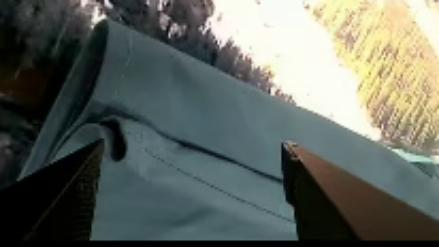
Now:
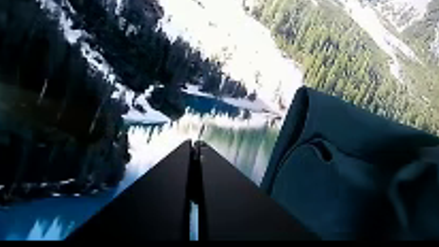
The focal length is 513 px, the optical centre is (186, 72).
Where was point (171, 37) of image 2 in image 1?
[220, 40]
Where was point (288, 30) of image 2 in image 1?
[348, 35]
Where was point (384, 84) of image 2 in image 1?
[435, 97]
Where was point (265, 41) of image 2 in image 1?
[323, 47]
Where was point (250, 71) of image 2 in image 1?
[302, 83]
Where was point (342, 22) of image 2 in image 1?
[404, 26]
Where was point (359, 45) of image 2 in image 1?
[417, 53]
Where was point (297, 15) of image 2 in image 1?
[360, 17]
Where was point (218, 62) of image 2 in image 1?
[269, 72]
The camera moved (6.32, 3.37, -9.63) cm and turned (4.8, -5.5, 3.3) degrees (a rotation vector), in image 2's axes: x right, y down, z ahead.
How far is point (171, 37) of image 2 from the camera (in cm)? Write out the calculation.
Match in image 1: (220, 40)
Lens distortion: small
Corrected for the turn = (220, 40) rotated by (-4.8, 5.5, -3.3) degrees = (269, 80)
Parallax in x = 269 - 171 = 98 px
Pixels from centre = 269 - 186 = 83 px
Depth = (focal length × move right - pixels from centre × move ahead) / parallax = (513 × 6.32 - 83 × (-9.63)) / 98 = (3242.16 - (-799.29)) / 98 = 4041.45 / 98 = 41.2 cm
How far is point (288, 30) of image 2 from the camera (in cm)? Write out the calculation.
Match in image 1: (348, 35)
Lens distortion: small
Corrected for the turn = (348, 35) rotated by (-4.8, 5.5, -3.3) degrees = (402, 66)
Parallax in x = 402 - 288 = 114 px
Pixels from centre = 402 - 186 = 216 px
Depth = (focal length × move right - pixels from centre × move ahead) / parallax = (513 × 6.32 - 216 × (-9.63)) / 114 = (3242.16 - (-2080.08)) / 114 = 5322.24 / 114 = 46.7 cm
